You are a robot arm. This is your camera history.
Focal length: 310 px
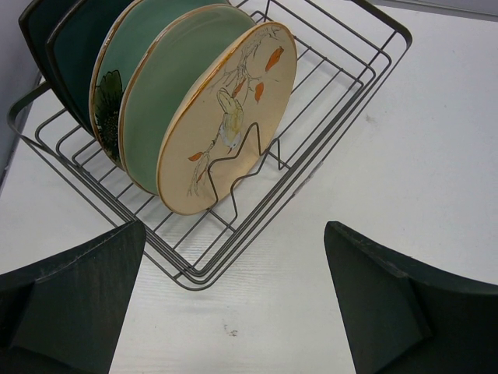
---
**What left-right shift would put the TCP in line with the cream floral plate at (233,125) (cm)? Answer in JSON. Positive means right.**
{"right_cm": -0.7}

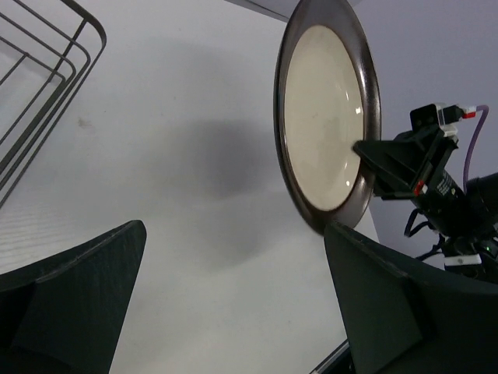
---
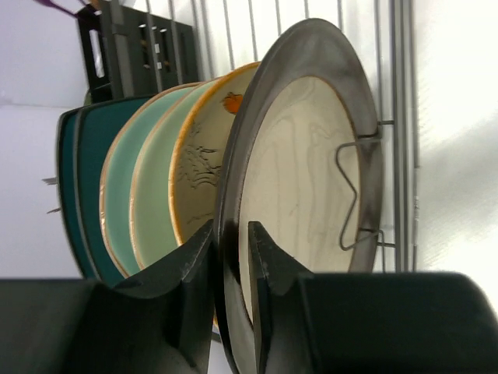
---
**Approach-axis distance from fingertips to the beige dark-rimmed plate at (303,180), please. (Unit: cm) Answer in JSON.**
{"estimate_cm": 4.6}

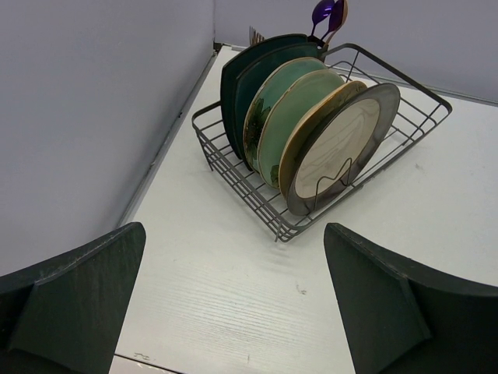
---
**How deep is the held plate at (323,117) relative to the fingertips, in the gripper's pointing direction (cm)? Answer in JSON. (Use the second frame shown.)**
{"estimate_cm": 15.8}

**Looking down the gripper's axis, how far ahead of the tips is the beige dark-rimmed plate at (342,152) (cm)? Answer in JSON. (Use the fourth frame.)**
{"estimate_cm": 24.9}

